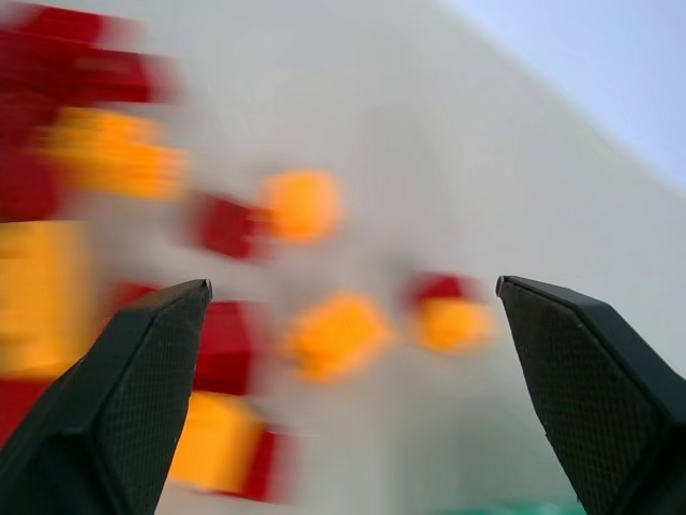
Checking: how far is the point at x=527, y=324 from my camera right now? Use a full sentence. From the look of it, the point at x=527, y=324 is 9 cm from the camera.
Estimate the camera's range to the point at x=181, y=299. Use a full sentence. The estimated depth of the point at x=181, y=299 from the camera is 8 cm.
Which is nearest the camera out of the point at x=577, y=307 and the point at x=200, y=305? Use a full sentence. Checking the point at x=577, y=307 against the point at x=200, y=305, the one with less depth is the point at x=577, y=307.
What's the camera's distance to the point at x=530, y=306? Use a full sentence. The camera's distance to the point at x=530, y=306 comes out to 9 cm.
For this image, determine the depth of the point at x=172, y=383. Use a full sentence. From the look of it, the point at x=172, y=383 is 8 cm from the camera.
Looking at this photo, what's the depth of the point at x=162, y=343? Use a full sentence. Looking through the camera, the point at x=162, y=343 is about 7 cm away.
